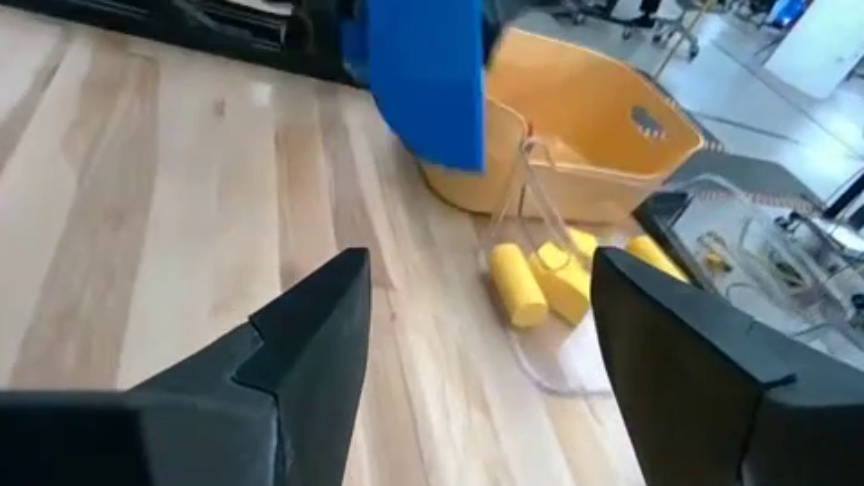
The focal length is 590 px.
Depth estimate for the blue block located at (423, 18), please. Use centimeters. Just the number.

10.1

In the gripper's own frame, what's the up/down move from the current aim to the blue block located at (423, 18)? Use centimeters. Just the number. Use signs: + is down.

-4.5

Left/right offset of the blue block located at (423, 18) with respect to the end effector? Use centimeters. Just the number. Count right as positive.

-1.0

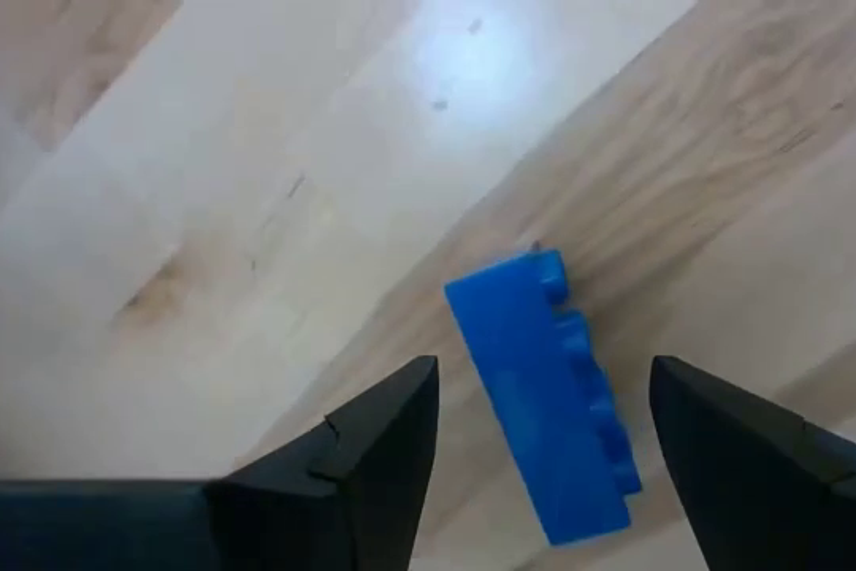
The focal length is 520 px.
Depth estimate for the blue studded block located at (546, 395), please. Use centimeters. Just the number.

10.1

